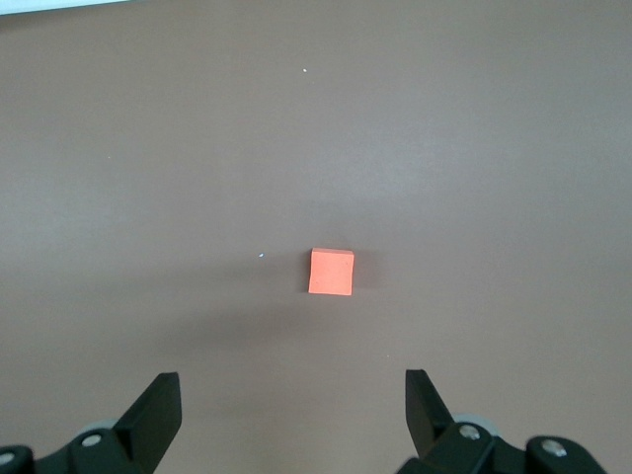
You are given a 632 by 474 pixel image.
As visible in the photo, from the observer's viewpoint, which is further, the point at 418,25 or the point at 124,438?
the point at 418,25

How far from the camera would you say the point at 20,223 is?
24.61 inches

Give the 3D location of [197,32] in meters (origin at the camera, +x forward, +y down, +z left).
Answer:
(0.597, -0.325, 0.191)

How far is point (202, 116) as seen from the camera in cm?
60.6

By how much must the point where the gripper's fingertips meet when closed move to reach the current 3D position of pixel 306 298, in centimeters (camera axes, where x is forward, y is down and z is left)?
(46.2, 3.9, 0.9)

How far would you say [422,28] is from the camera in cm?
58.9

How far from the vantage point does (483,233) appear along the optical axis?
611mm

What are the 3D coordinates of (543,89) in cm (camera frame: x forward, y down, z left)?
(59.1, -23.3, -35.1)

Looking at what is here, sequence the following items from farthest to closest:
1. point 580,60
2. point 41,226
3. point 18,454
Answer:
point 41,226 → point 580,60 → point 18,454

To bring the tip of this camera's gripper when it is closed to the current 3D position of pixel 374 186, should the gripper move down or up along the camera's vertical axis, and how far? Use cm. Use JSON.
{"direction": "up", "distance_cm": 14.3}

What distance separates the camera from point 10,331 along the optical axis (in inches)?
25.17

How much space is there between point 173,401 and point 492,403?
24.82 inches

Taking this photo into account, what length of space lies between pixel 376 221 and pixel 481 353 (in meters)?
0.278

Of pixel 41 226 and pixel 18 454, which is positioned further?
pixel 41 226

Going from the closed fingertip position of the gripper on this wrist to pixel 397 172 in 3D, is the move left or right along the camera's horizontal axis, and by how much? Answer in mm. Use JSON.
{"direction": "right", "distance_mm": 136}

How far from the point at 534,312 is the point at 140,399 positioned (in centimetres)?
64.2

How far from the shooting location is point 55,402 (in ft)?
2.125

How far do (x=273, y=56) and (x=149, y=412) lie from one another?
58.5cm

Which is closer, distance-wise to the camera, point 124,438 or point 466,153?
point 124,438

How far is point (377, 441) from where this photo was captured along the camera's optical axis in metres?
0.641

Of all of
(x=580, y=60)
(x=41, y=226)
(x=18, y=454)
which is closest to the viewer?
(x=18, y=454)

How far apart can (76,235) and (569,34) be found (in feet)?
2.775

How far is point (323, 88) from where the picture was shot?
1.965 ft

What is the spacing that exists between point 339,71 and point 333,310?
0.381m

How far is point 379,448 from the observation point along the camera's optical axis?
25.27 inches

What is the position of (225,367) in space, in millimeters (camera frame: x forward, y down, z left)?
(637, 216, 155)

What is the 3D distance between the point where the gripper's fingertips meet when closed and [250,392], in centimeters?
52.6
